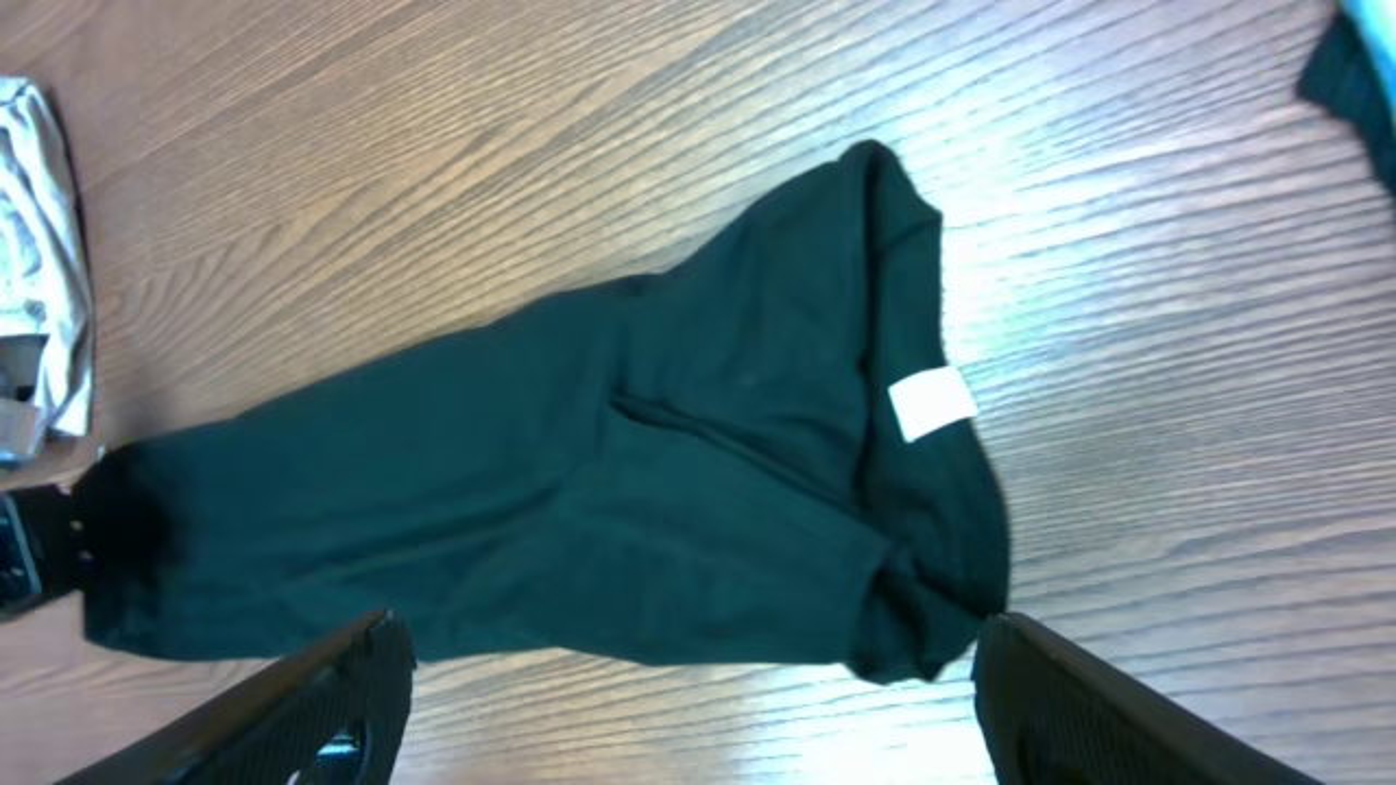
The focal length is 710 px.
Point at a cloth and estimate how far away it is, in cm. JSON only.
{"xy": [46, 291], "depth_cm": 53.9}
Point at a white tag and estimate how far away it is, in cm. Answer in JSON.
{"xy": [932, 402], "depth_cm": 32.0}
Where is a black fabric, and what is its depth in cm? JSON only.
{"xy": [1340, 83], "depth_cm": 26.4}
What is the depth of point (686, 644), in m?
0.374
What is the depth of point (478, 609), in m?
0.420
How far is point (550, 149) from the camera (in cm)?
39.7
